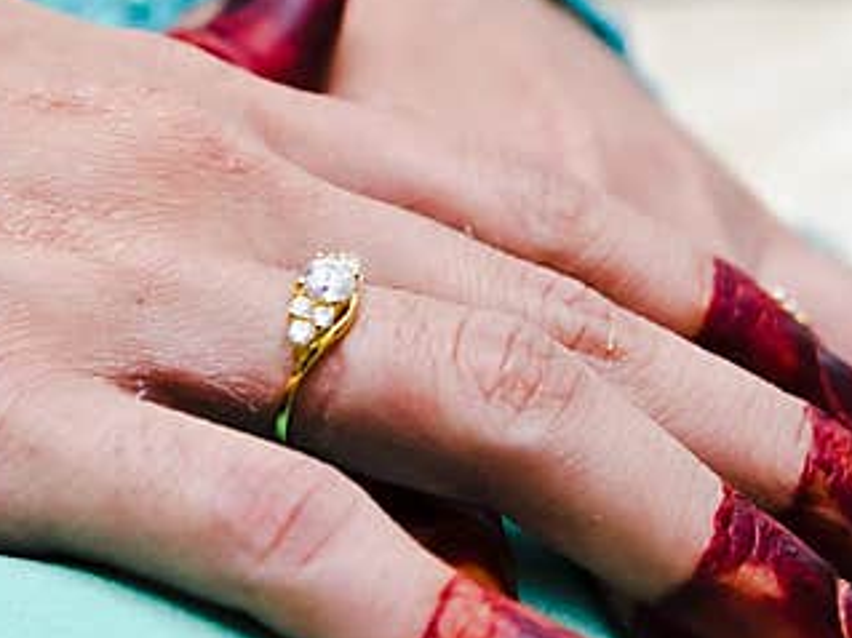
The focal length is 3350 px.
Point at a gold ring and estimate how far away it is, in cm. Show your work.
Pixel: (316, 321)
Edge pixels: (276, 439), (343, 254)
Span in the image = √((343 - 276)² + (439 - 254)²) = 197 px
Physical span ≈ 1.9 cm
Distance from the camera = focal length · physical span / span in the image = 3350 · 1.9 / 197 = 32.3 cm
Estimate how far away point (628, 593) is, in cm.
32.4
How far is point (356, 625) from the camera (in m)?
0.305
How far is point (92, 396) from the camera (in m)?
0.317
